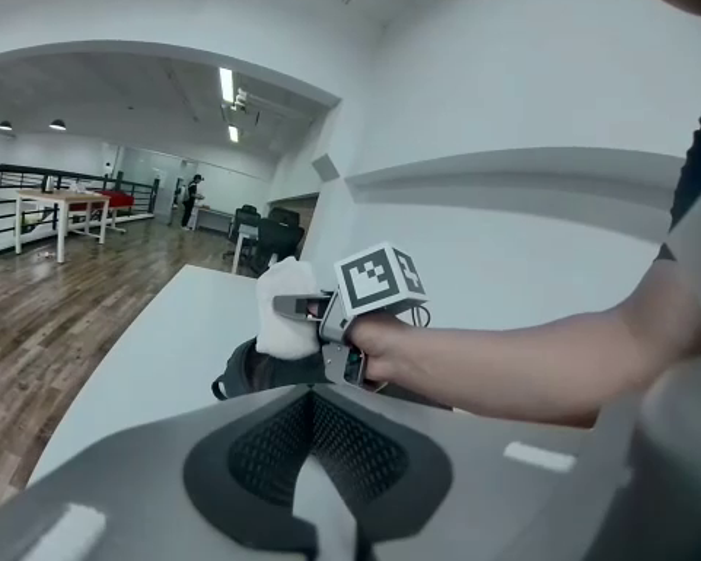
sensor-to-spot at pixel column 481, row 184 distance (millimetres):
838
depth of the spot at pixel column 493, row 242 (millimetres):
773
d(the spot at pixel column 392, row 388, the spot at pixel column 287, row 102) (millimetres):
4321
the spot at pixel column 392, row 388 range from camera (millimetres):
344
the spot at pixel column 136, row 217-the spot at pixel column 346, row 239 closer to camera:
spot at pixel column 346, row 239
